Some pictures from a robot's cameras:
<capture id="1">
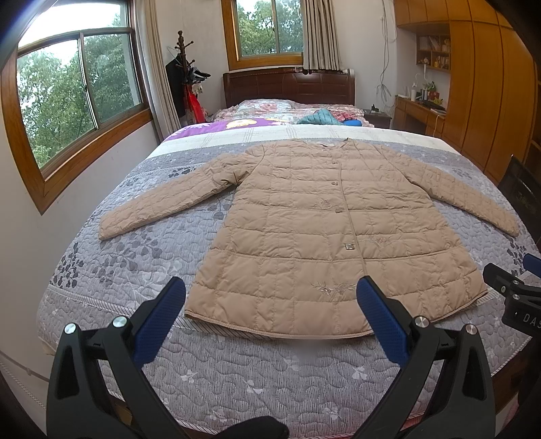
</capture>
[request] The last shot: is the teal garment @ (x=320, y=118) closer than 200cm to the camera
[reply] Yes
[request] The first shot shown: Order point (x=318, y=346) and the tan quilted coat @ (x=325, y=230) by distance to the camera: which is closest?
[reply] Point (x=318, y=346)
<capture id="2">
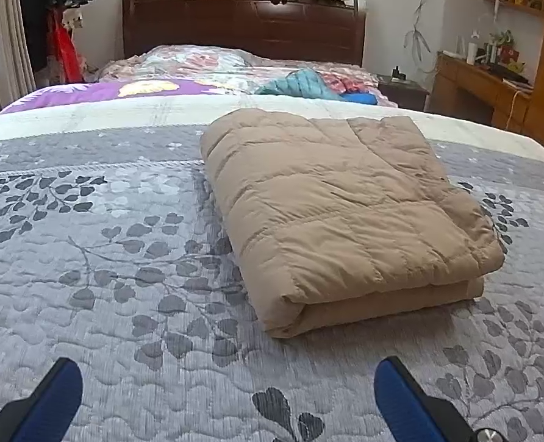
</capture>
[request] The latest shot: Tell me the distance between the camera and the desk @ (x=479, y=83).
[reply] About 222.8cm
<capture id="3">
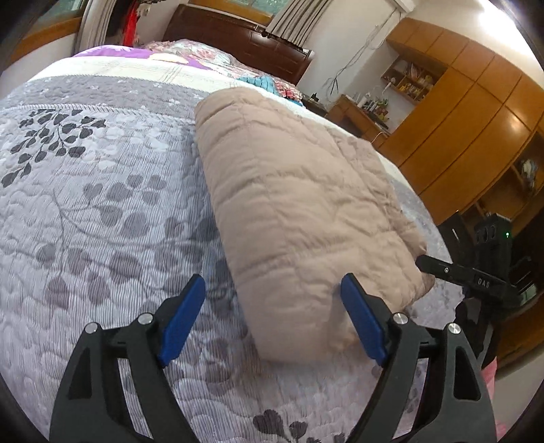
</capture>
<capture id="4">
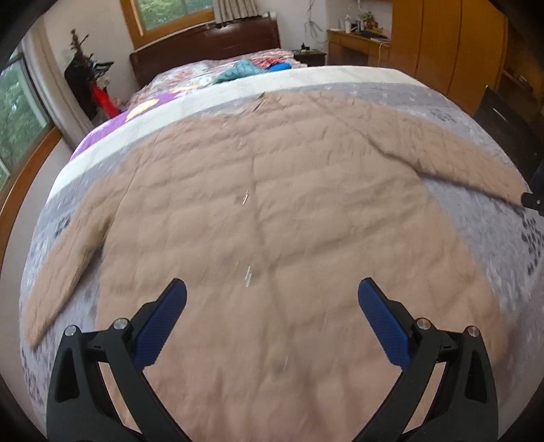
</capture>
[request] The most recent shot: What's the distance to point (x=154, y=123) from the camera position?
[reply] About 43.8cm
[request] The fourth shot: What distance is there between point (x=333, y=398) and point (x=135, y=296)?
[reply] About 21.3cm
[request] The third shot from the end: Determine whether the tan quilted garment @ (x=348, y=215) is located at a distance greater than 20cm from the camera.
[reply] Yes
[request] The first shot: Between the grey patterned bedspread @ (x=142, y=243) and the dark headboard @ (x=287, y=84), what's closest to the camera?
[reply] The grey patterned bedspread
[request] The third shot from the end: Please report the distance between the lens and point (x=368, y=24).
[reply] About 257.8cm
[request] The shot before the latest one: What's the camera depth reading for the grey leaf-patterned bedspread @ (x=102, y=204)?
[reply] About 13.0cm
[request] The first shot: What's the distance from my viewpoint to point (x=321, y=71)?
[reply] About 214.6cm
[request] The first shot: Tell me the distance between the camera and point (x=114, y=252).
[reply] About 34.3cm
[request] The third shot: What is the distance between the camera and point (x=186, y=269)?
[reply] About 14.7cm
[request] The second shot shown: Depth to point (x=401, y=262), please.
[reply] About 25.7cm
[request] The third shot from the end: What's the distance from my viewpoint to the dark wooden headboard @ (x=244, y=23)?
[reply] About 246.4cm
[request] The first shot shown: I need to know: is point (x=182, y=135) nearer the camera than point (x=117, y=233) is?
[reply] No
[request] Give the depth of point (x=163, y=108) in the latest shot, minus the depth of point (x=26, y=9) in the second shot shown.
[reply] -103.4cm
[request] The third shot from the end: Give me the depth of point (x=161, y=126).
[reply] About 59.5cm
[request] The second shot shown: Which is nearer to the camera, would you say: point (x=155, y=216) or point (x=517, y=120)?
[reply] Point (x=155, y=216)
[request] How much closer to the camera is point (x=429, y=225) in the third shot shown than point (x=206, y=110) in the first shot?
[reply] 197.1cm
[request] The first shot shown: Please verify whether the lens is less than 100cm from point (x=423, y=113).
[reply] No
